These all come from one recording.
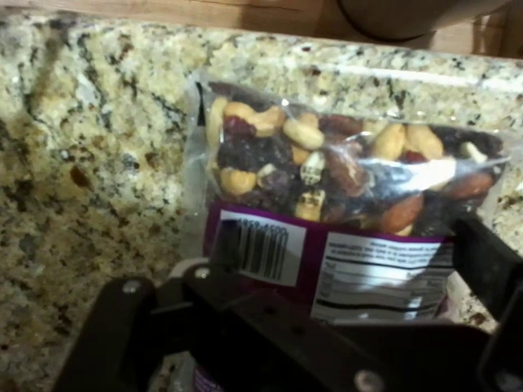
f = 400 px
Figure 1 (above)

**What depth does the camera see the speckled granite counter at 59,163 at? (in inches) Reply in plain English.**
The speckled granite counter at 59,163 sits about 8.1in away.

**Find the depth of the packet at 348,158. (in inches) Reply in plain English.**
Estimated at 6.0in.

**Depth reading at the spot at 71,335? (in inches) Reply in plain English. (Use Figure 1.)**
Close to 9.2in.

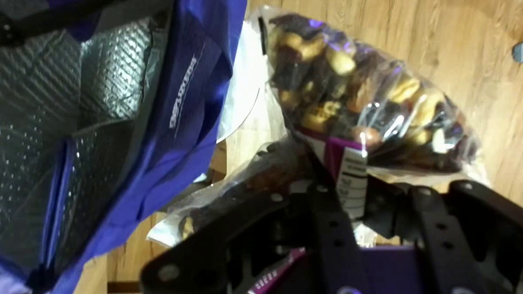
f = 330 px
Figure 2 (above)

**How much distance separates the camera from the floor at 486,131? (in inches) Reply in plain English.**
Around 58.9in.

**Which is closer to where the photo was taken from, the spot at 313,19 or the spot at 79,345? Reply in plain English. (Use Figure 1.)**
The spot at 79,345, it seems.

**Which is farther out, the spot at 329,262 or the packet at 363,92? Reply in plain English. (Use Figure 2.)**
The packet at 363,92 is the farther one.

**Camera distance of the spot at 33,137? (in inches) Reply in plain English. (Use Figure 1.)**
Around 8.0in.

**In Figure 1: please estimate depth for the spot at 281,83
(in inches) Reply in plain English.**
It's roughly 7.4in from the lens.

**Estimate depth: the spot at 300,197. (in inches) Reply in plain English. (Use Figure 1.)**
Looks like 6.2in.

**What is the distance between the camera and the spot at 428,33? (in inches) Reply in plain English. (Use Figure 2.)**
The camera is 51.1in from the spot at 428,33.

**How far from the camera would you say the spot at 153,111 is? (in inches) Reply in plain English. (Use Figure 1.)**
About 7.7in.

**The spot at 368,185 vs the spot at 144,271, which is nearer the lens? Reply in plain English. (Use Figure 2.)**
The spot at 144,271 is in front.

